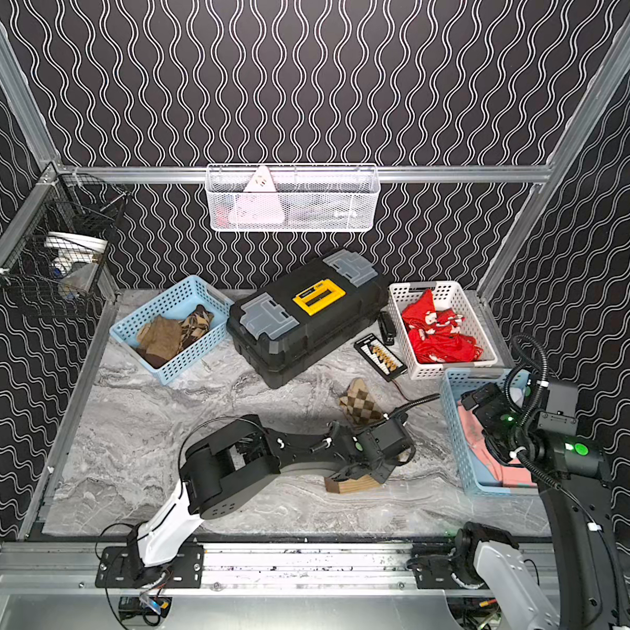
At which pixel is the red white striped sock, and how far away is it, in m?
(438, 347), 1.001 m
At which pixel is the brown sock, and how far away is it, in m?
(158, 340), 1.005 m
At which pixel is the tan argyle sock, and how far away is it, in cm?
(198, 323), 106.0 cm
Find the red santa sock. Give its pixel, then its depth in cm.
(422, 324), 103.4 cm
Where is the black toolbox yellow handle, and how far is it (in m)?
(268, 327), 0.909 m
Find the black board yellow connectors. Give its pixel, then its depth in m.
(372, 348), 1.064 m
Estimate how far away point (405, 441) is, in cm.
69.3
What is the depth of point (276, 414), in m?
0.967
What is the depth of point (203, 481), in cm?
51.9
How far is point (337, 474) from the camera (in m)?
0.635
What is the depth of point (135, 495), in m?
0.846
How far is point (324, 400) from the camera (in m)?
0.991
